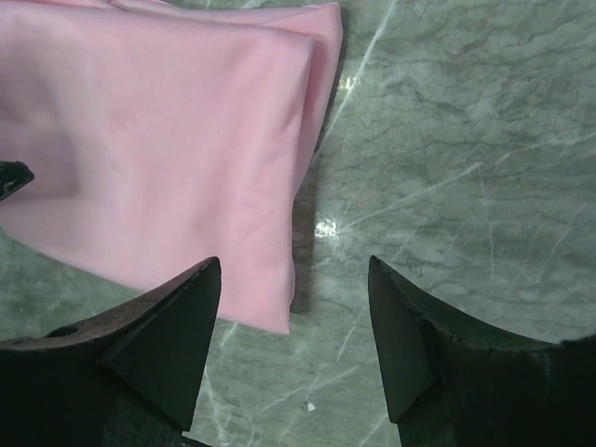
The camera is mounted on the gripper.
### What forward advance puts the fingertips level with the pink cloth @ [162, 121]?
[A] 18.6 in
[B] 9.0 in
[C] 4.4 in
C

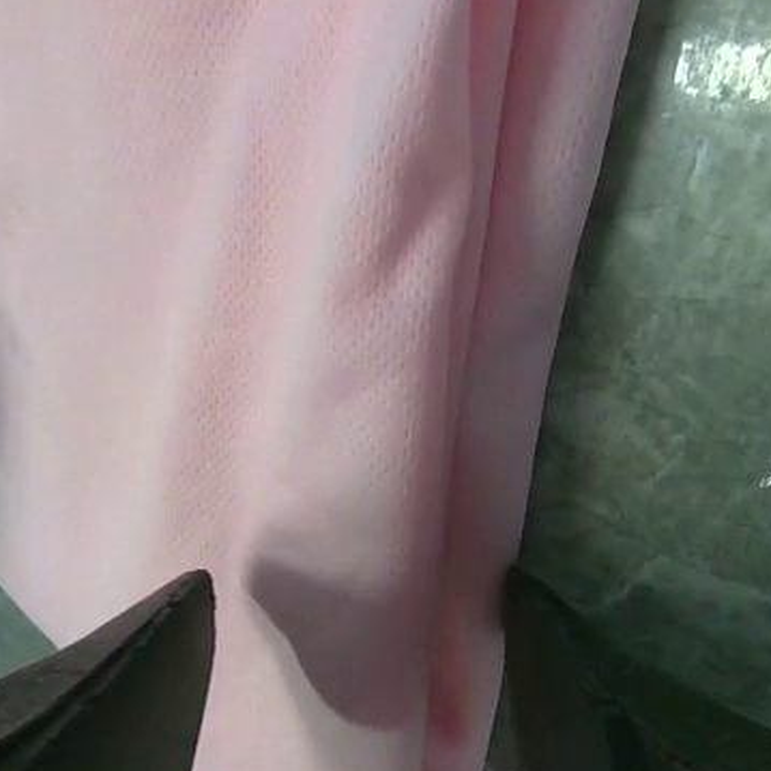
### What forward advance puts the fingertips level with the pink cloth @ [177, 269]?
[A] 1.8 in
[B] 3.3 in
A

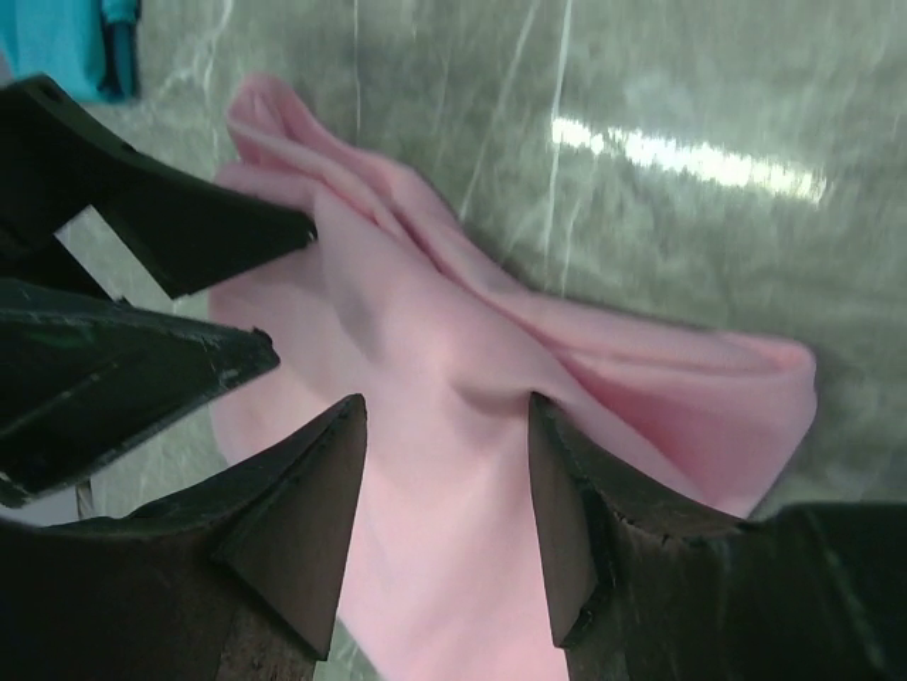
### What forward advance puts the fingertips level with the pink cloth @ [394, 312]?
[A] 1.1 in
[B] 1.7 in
B

